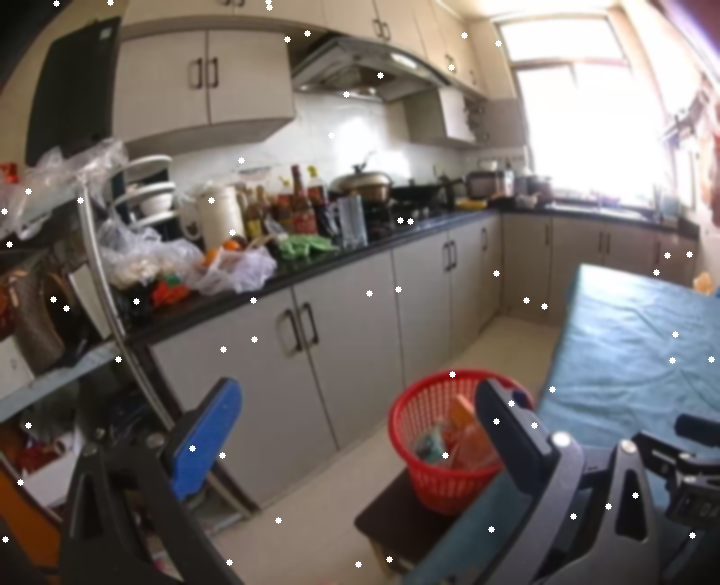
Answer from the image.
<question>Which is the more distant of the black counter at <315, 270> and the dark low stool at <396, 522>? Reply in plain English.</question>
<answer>The black counter is more distant.</answer>
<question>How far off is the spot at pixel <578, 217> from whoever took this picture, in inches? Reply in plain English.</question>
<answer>Maybe 47.5 inches.</answer>
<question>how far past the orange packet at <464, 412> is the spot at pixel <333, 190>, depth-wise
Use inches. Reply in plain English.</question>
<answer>27.1 inches farther.</answer>
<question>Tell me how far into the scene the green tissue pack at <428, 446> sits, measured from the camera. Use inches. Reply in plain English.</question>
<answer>It's roughly 13.8 inches from the lens.</answer>
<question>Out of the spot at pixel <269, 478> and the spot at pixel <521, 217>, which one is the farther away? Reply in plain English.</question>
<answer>The spot at pixel <521, 217>.</answer>
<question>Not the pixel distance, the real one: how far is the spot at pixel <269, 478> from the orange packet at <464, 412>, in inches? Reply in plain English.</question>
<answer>They're about 28.6 inches apart.</answer>
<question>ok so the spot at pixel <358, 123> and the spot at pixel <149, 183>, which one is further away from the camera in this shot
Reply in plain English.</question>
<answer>My answer is the spot at pixel <358, 123>.</answer>
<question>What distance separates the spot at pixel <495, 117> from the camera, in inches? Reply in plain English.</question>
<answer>The camera is 67.3 inches from the spot at pixel <495, 117>.</answer>
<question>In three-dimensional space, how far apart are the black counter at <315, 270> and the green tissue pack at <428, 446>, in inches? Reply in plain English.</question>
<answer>20.9 inches</answer>
